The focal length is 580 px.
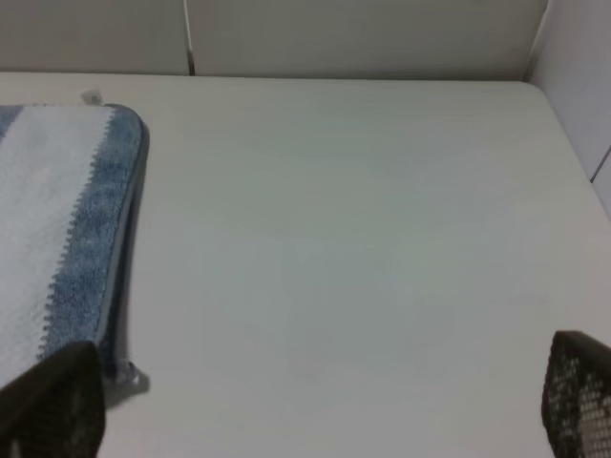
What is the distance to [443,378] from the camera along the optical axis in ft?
1.410

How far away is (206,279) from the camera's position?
1.576ft

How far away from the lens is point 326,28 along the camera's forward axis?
0.659 meters

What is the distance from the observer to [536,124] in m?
0.641

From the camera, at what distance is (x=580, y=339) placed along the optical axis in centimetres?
11.0

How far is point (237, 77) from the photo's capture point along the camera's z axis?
2.239ft

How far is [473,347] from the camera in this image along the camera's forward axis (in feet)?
1.471

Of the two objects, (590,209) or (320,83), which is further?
(320,83)

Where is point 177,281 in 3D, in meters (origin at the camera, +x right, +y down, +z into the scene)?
(-0.107, 0.042, 0.477)

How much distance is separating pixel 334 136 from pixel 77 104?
27.7 centimetres

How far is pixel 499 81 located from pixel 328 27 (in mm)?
214

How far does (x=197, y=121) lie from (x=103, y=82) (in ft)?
0.421

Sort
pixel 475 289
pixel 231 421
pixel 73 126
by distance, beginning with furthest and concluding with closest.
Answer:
pixel 73 126 > pixel 475 289 > pixel 231 421

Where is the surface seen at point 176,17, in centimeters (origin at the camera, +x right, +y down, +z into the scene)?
(-14.4, -23.3, 64.0)

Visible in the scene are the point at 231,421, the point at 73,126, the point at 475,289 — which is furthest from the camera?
the point at 73,126

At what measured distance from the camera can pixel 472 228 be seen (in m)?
0.533

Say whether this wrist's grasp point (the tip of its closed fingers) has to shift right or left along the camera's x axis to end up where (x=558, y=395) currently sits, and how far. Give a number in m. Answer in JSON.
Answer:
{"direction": "right", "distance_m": 0.046}

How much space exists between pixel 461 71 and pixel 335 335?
0.414m

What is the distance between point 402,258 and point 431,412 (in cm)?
14.0

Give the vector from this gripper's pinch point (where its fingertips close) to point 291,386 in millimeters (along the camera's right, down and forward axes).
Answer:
(-14, 83, 300)

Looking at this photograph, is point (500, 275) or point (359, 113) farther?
point (359, 113)

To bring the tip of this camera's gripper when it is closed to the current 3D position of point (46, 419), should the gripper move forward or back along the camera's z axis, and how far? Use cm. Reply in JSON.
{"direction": "back", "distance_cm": 2.9}

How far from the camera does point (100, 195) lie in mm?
516

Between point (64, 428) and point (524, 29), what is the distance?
2.289ft

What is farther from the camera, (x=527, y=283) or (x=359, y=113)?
(x=359, y=113)

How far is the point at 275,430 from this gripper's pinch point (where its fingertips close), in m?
0.299

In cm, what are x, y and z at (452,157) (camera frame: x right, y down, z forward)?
(14.7, -7.5, 59.7)
